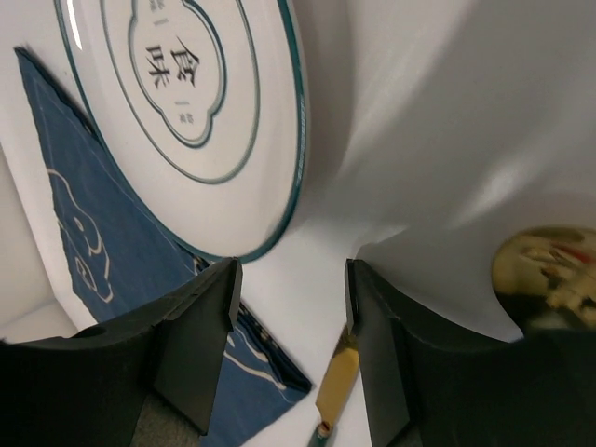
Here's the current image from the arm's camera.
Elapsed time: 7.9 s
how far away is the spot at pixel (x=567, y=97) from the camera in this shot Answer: about 82 mm
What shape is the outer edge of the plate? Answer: The plate's outer edge is curved and looks round.
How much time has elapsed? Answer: The elapsed time is 7.9 s.
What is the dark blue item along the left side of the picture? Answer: A folded cloth
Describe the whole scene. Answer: A white plate with a dark green rim and printed characters sits on a white surface, next to a dark blue cloth with pale line patterns. Two black gripper fingers reach in from the bottom, with a gold and green utensil partly visible between them. A shiny gold object is at the right edge.
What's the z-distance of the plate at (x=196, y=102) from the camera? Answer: about 170 mm
